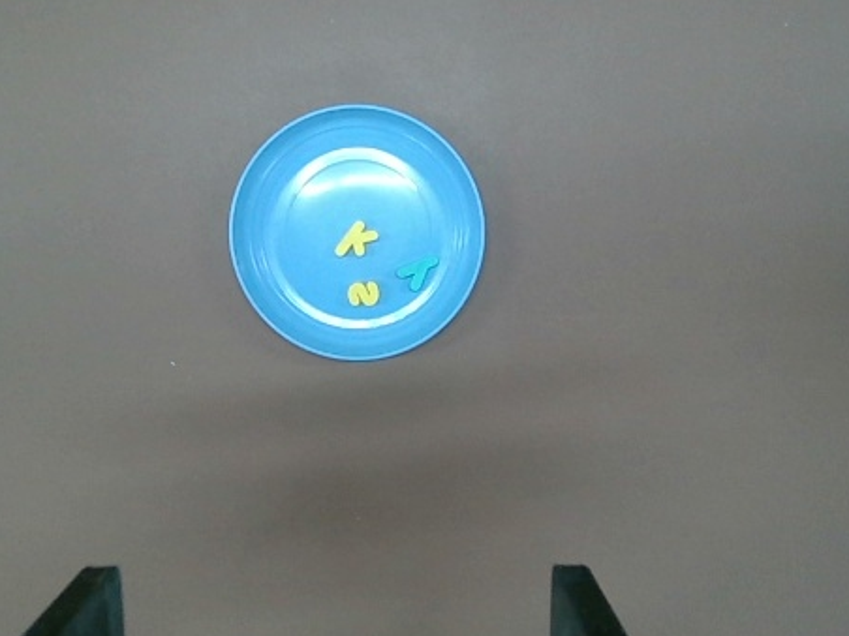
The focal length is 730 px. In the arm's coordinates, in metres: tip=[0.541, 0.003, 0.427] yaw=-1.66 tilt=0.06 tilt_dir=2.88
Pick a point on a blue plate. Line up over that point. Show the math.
Blue plate: pixel (355, 214)
Where the gripper would land: (378, 307)
Gap right in the image ≈ -0.017 m
Gap up in the image ≈ 0.074 m
Image right, in the arm's axes = (cos(yaw), sin(yaw)) = (cos(-1.66), sin(-1.66)) = (-0.089, -0.996)
Image up, in the arm's axes = (-sin(yaw), cos(yaw)) = (0.996, -0.089)
Move = gap right * image right + gap up * image up = -0.017 * (-0.089, -0.996) + 0.074 * (0.996, -0.089) = (0.075, 0.010) m
Target = tip + move = (0.541, 0.003) + (0.075, 0.010) = (0.616, 0.013) m
Length of the move = sqrt(0.075^2 + 0.010^2) = 0.076 m
Lined up before moving (within 0.02 m)? 0.076 >= 0.02, so no
